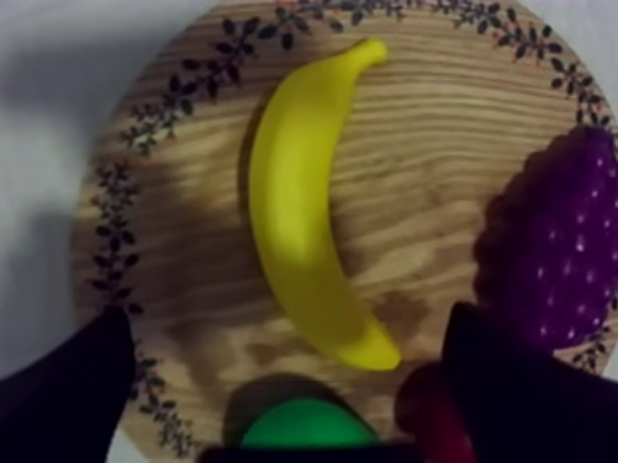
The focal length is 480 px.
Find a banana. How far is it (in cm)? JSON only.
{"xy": [307, 235], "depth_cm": 19.2}
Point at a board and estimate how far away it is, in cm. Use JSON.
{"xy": [426, 185], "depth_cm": 23.6}
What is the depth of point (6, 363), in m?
0.225
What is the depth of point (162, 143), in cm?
20.8
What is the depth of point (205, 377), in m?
0.234
